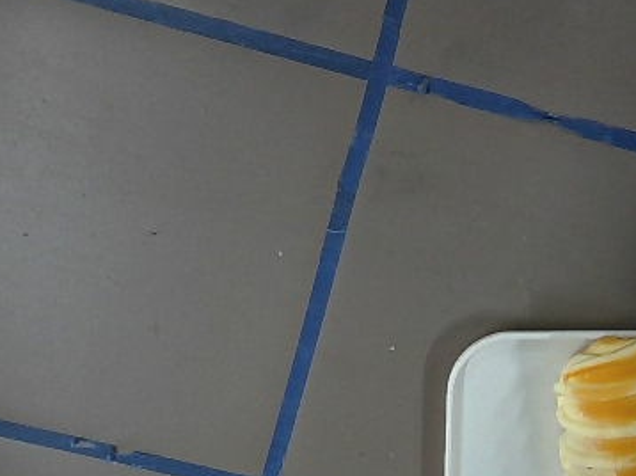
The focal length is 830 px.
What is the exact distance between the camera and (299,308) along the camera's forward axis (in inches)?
17.39

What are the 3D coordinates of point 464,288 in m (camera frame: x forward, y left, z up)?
(0.439, -0.078, -0.027)

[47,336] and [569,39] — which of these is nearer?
[569,39]

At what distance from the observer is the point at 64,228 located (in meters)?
0.436

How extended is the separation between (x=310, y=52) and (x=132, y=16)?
8.9cm

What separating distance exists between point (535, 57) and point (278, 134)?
135 mm

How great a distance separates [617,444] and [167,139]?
0.277 metres

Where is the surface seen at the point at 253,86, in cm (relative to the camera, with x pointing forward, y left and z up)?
(42.3, 3.2, 7.6)

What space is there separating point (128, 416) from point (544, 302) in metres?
0.235

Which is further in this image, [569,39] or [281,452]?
[281,452]

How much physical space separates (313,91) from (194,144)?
66 mm

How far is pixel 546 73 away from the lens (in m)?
0.421

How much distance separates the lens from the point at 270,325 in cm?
44.4

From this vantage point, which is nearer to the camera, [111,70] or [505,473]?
[111,70]

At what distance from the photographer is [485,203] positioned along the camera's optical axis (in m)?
0.432

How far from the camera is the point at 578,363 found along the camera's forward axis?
421mm

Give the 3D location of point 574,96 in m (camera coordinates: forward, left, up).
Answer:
(0.422, -0.131, 0.072)

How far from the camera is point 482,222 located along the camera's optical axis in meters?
0.433

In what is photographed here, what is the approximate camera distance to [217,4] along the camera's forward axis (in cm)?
41.7

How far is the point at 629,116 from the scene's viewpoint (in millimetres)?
424

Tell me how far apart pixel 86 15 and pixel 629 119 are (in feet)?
0.912
